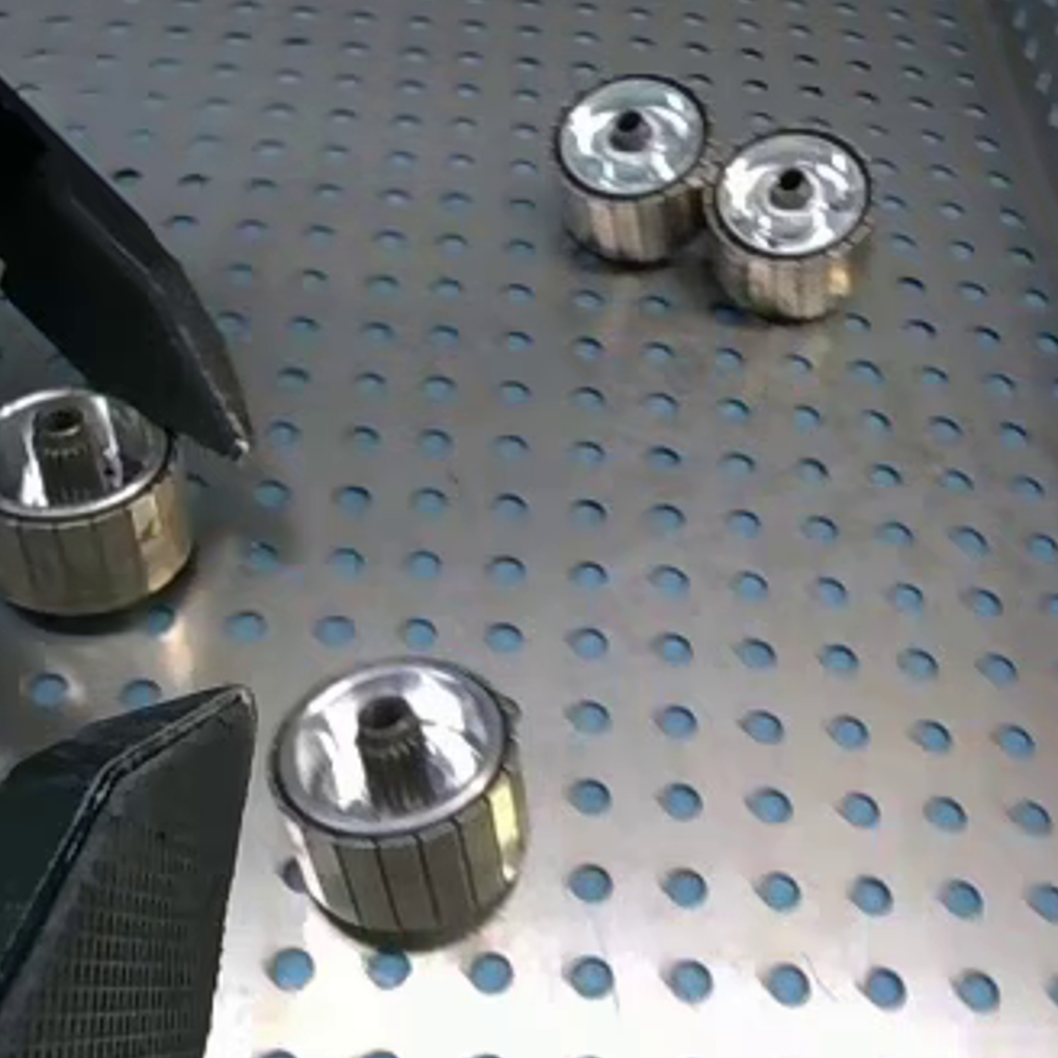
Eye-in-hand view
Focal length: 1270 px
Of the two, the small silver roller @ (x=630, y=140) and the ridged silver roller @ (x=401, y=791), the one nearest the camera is the ridged silver roller.
